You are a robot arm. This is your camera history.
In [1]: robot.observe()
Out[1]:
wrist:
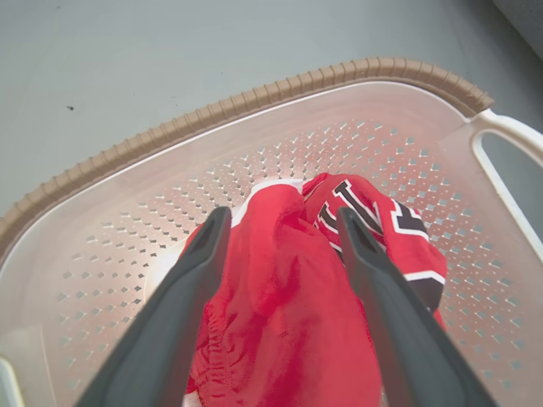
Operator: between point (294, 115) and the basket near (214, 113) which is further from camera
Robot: point (294, 115)
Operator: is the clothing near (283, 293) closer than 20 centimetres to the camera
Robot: yes
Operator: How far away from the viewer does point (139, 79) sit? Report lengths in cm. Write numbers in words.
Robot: thirty-four centimetres
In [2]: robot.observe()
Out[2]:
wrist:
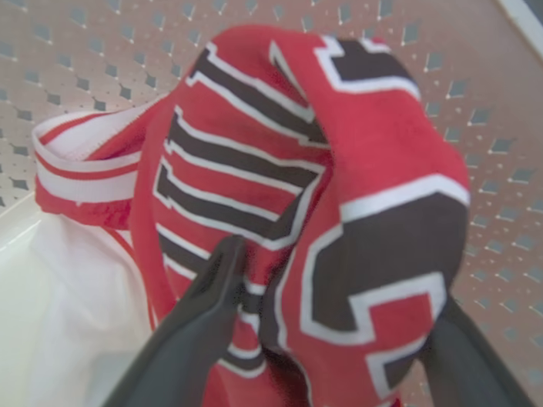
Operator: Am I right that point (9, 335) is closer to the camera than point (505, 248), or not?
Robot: no
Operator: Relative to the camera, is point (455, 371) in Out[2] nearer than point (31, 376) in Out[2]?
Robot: yes
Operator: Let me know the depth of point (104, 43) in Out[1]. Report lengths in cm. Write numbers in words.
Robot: thirty-six centimetres
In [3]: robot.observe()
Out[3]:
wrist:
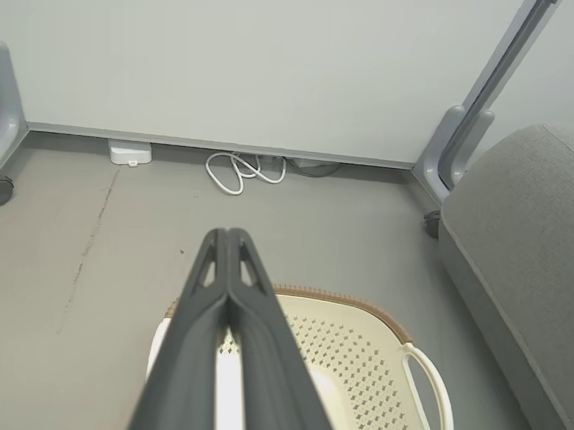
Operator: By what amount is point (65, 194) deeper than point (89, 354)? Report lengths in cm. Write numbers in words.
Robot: twenty centimetres
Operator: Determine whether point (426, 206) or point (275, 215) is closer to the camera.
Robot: point (275, 215)
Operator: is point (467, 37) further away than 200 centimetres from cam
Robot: no
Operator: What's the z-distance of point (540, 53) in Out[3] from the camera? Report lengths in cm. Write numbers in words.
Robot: seventy-eight centimetres
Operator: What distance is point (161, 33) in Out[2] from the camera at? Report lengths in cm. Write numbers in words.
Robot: sixteen centimetres
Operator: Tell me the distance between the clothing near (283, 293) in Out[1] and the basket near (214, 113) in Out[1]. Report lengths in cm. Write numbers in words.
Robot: ten centimetres
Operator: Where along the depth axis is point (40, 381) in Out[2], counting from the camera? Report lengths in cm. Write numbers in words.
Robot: nineteen centimetres
